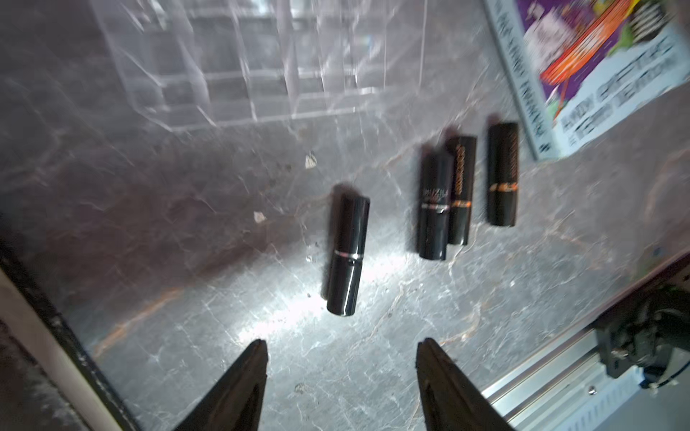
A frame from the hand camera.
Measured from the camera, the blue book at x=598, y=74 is 20 centimeters away.
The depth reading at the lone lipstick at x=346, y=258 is 16 centimeters.
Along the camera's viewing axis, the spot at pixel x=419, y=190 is 19 centimeters out.
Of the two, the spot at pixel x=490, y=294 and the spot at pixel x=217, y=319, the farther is the spot at pixel x=490, y=294.
